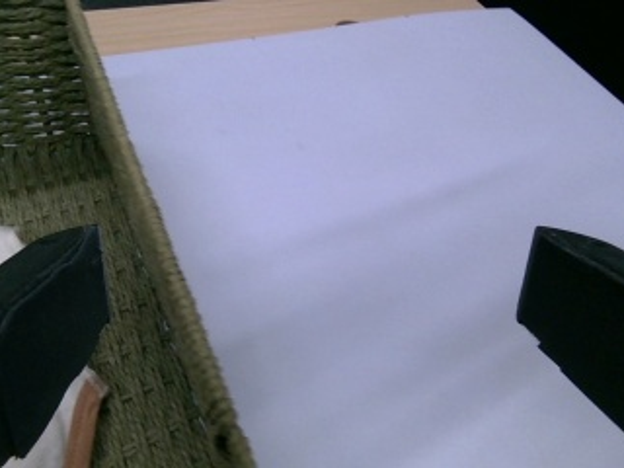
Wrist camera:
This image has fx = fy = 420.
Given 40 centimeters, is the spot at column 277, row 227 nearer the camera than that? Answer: Yes.
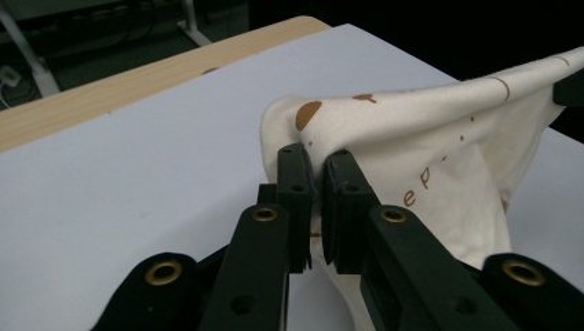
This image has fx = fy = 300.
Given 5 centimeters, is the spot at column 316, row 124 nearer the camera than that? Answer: No.
